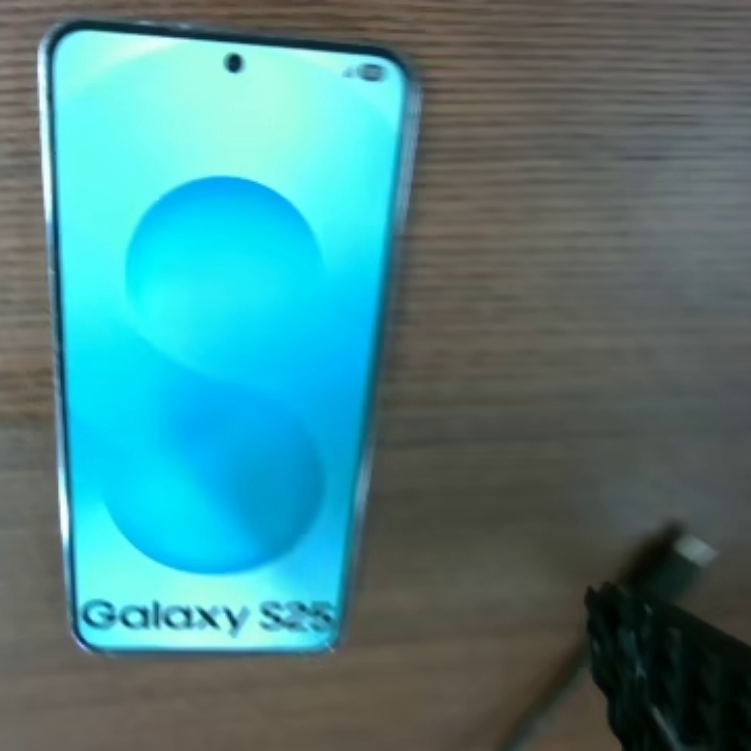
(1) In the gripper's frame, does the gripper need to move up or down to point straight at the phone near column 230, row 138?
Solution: up
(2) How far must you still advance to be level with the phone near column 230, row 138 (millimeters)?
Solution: 71 millimeters
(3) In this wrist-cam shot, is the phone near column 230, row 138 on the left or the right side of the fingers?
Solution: left
